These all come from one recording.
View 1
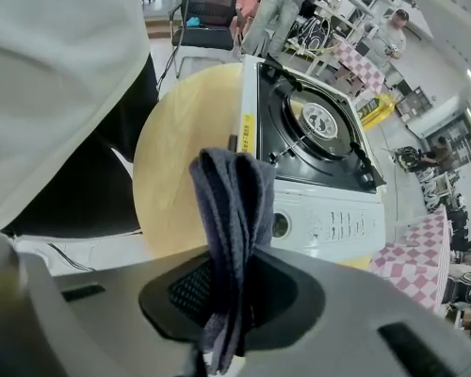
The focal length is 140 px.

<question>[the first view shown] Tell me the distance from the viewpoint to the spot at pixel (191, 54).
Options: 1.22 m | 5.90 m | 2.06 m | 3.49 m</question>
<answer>1.22 m</answer>
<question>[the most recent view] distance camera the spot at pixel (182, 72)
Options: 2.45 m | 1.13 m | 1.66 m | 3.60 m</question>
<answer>1.13 m</answer>
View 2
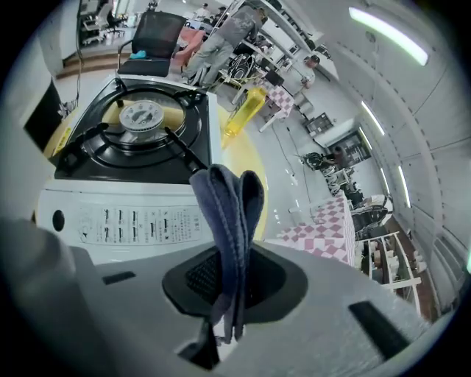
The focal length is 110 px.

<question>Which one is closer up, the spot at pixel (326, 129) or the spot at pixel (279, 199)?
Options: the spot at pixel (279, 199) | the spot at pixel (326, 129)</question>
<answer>the spot at pixel (279, 199)</answer>
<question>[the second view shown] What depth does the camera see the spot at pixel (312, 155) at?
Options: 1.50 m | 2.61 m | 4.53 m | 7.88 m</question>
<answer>2.61 m</answer>
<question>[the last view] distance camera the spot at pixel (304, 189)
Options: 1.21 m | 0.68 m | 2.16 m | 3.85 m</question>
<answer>2.16 m</answer>
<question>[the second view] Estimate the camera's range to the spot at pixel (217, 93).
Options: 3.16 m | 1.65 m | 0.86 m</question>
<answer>1.65 m</answer>
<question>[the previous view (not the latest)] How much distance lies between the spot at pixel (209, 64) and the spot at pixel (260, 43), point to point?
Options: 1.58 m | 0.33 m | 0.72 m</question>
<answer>0.72 m</answer>
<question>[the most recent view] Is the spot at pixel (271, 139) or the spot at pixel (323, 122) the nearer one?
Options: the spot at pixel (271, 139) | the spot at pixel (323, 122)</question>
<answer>the spot at pixel (271, 139)</answer>
